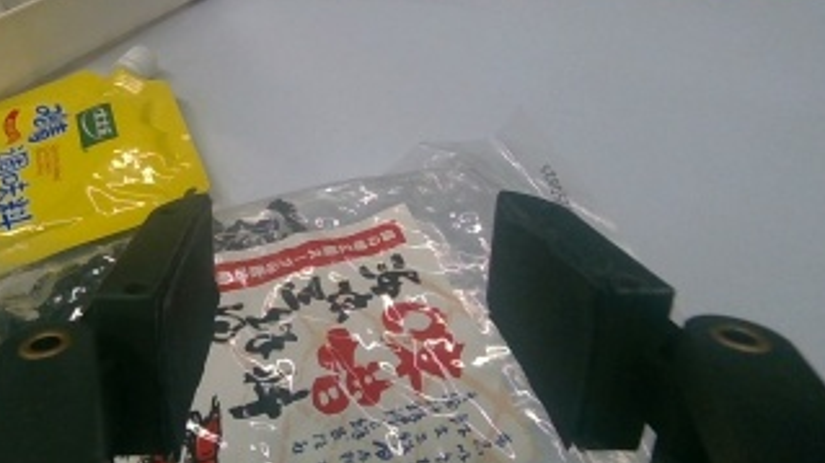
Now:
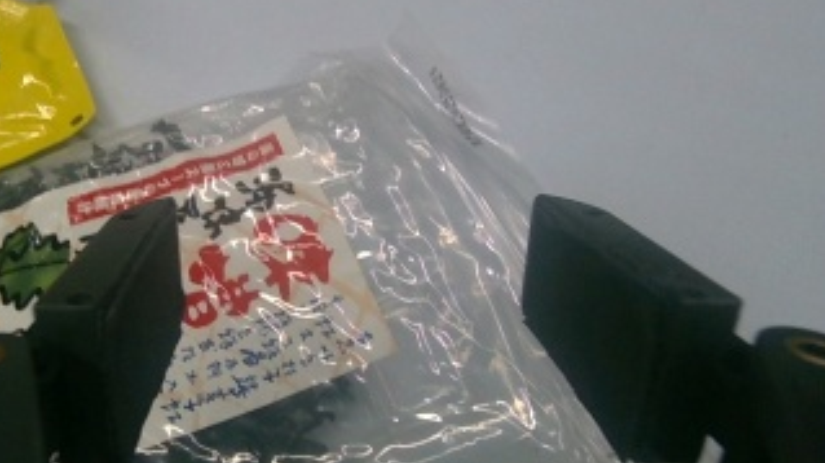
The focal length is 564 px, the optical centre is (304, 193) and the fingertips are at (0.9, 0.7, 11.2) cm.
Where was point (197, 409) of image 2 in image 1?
out of view
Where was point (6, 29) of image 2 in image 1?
[124, 101]
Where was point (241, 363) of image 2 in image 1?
[374, 456]
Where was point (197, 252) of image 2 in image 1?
[326, 335]
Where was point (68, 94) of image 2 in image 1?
[182, 166]
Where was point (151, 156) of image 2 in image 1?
[272, 234]
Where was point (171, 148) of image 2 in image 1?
[289, 228]
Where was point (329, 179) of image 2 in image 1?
[454, 271]
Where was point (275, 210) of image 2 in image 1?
[402, 299]
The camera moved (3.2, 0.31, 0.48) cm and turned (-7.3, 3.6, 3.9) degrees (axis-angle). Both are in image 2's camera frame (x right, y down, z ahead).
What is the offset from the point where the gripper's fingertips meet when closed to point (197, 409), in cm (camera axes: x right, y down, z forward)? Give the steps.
In image 1: out of view, so can't triangulate
Estimated depth ~ 15.4 cm
Right of the camera = (x - centre x) * depth / focal length = (197 - 304) * 15.4 / 564 = -2.9 cm
Down from the camera = (y - centre y) * depth / focal length = (409 - 193) * 15.4 / 564 = 5.9 cm
From the fingertips = (right, down, depth) - fingertips = (-2.9, 5.9, 15.4) - (0.9, 0.7, 11.2) = (-3.8, 5.2, 4.2) cm
Between the fingers? no
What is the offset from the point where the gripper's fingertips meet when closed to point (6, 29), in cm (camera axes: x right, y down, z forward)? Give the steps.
In image 1: (124, 101)
Lens distortion: small
Corrected for the turn = (124, 101) rotated by (7.3, -3.6, -3.9) degrees = (70, 37)
Shift in x = 70 - 6 = 64 px
Pixels from centre = 70 - 304 = -234 px
Depth = (focal length * move right - pixels from centre * move ahead) / shift = (564 * 3.2 - (-234) * 0.48) / 64 = (1804.8 - (-112.32)) / 64 = 1917.12 / 64 = 30.0 cm
Right of the camera ~ -16.0 cm
Down from the camera ~ -8.8 cm
From the fingertips = (right, down, depth) - fingertips = (-16.0, -8.8, 30.0) - (0.9, 0.7, 11.2) = (-16.9, -9.5, 18.8) cm
Between the fingers? no
